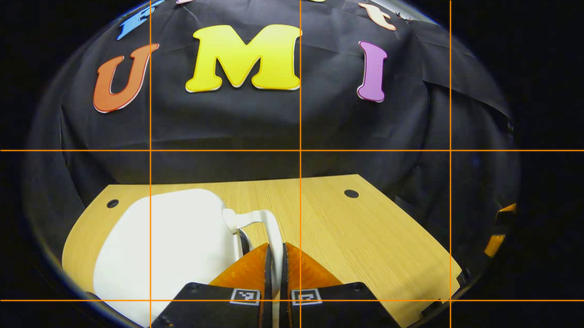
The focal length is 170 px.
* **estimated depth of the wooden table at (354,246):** 32 cm
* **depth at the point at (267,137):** 48 cm
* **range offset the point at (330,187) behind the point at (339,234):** 20 cm
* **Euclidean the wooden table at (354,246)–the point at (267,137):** 40 cm
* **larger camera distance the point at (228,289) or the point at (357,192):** The point at (357,192)
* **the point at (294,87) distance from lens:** 44 cm
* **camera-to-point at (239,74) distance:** 38 cm
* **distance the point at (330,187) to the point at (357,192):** 10 cm
